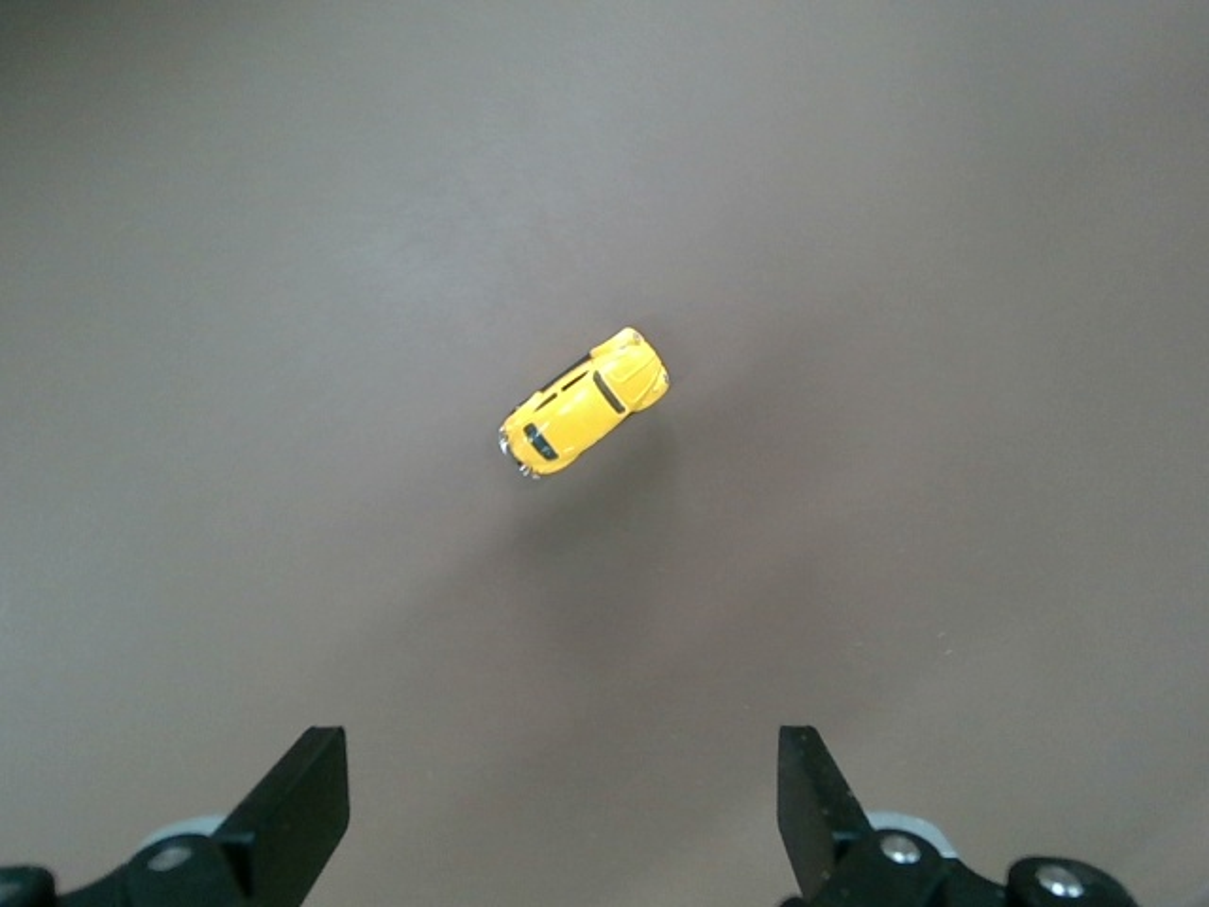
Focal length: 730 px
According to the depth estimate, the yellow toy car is 17in from the camera.
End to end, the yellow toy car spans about 4in.
